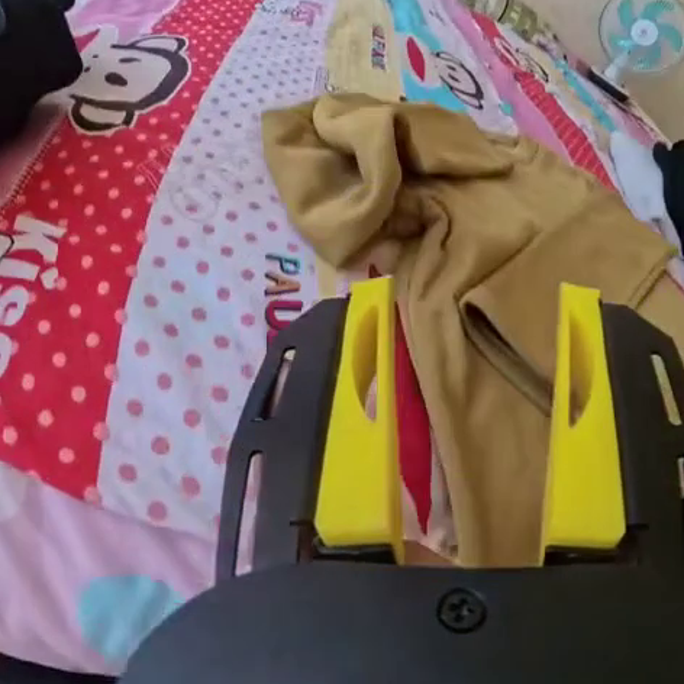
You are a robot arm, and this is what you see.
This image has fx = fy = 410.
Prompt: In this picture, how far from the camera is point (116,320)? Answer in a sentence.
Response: The camera is 26.0 centimetres from point (116,320).

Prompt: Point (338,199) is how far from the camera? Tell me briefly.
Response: 32.8 centimetres, roughly.

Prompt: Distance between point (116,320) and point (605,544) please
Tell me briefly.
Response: Best guess: 28.4 centimetres.

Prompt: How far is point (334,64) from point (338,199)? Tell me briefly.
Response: Roughly 34.4 centimetres in a straight line.

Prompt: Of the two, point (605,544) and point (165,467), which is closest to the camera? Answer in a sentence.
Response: The nearer one is point (605,544).

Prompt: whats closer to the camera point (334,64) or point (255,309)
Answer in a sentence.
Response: It looks like point (255,309) is nearer.

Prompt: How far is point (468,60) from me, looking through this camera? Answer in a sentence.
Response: I'd estimate 76.1 centimetres.

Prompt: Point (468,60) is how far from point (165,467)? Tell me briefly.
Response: Roughly 95.8 centimetres.

